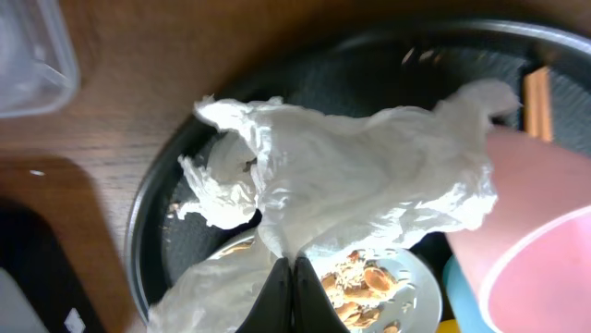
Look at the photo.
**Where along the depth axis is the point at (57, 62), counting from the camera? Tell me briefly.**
Approximately 15.1 cm.

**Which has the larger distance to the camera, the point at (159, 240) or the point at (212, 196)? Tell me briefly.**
I'd go with the point at (159, 240).

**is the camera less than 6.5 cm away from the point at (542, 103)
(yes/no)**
No

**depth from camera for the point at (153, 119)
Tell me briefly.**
I'd estimate 17.0 cm.

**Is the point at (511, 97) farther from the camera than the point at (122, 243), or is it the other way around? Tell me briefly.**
the point at (122, 243)

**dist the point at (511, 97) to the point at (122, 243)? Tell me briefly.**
Best guess: 25.8 cm.

